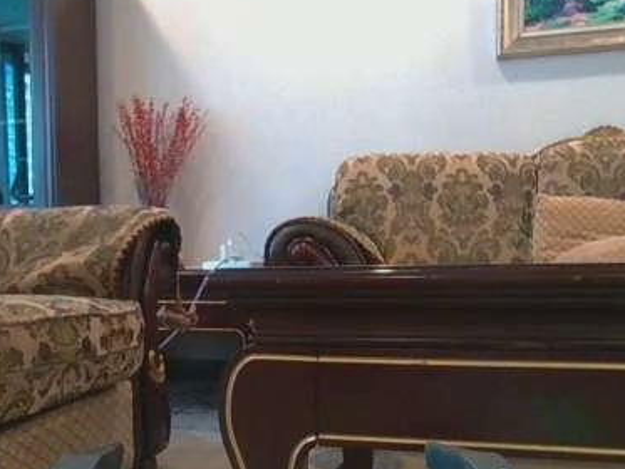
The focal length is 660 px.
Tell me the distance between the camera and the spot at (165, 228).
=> 157 centimetres
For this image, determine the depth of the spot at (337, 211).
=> 258 centimetres
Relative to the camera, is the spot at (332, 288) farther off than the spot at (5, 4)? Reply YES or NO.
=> NO
